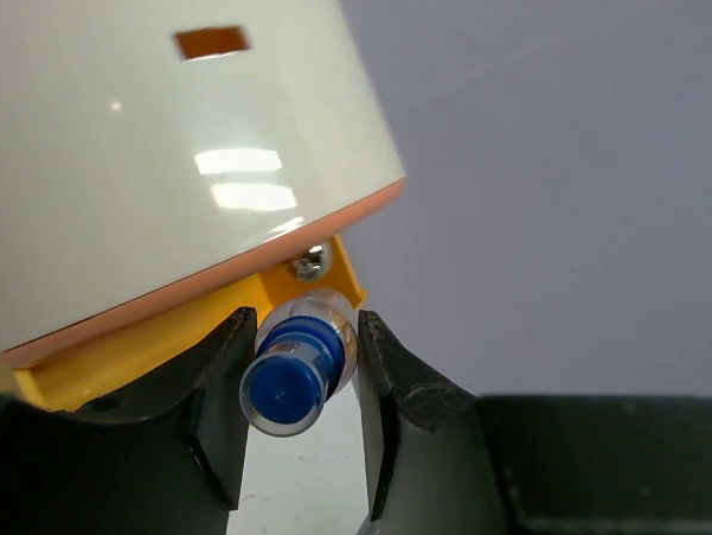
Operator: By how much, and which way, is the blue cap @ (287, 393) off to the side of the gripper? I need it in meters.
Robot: 0.003 m to the left
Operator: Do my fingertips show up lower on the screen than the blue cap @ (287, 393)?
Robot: no
